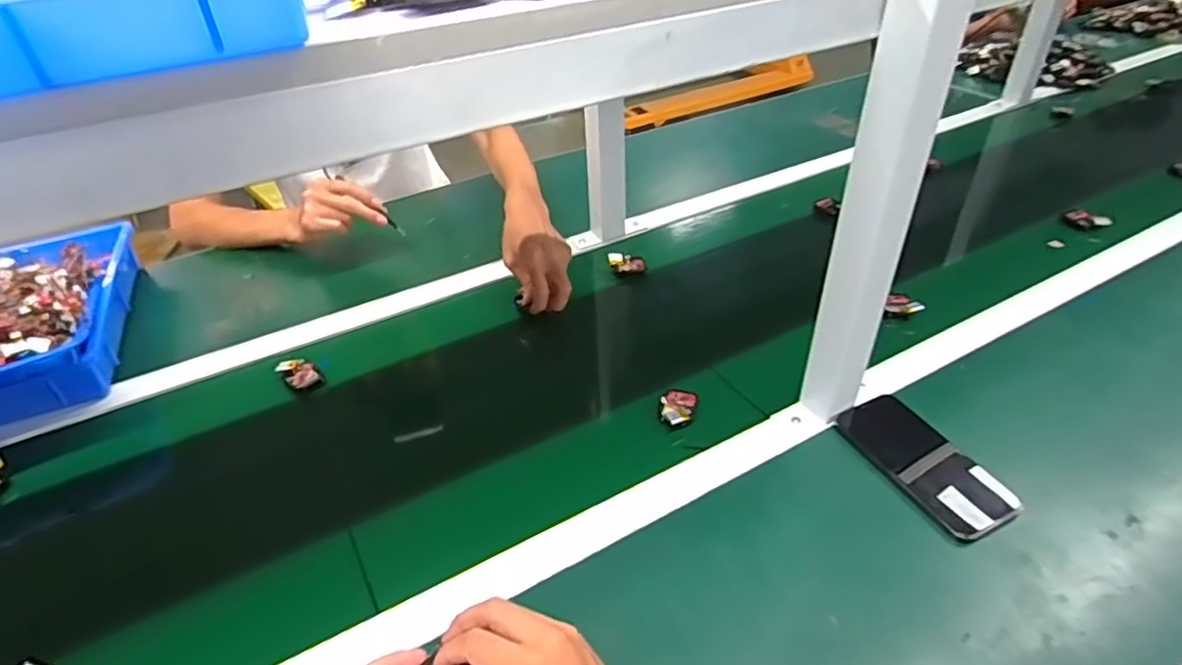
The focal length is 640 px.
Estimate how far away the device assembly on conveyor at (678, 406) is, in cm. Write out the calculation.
Edge pixels: (659, 403), (697, 403)
Real span ~ 4.1 cm
Apparent span = 697 - 659 = 38 px
Distance = focal length * real span / apparent span = 640 * 4.1 / 38 = 69.1 cm
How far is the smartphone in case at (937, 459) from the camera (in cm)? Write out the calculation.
Edge pixels: (853, 407), (999, 527)
Real span ~ 18.0 cm
Apparent span = sqrt((999 - 853)**2 + (527 - 407)**2) = 189 px
Distance = focal length * real span / apparent span = 640 * 18.0 / 189 = 61.0 cm
